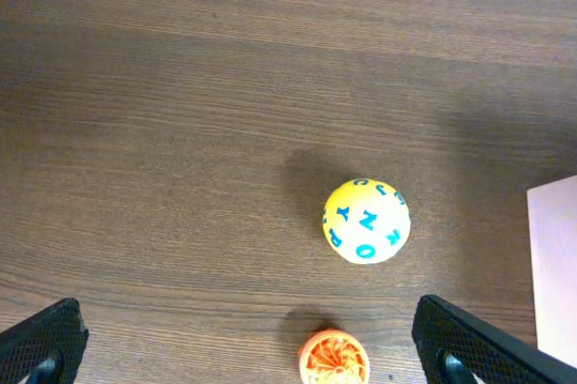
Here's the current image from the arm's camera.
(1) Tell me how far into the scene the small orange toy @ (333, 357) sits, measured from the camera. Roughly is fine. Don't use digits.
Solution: twenty-six centimetres
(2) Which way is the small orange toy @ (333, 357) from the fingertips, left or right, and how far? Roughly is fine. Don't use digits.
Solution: right six centimetres
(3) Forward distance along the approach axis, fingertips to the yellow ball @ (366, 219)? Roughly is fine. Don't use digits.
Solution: fourteen centimetres
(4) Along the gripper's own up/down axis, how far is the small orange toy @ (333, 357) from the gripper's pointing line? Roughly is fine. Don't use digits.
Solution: down fifteen centimetres
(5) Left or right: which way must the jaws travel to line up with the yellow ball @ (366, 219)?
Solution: right
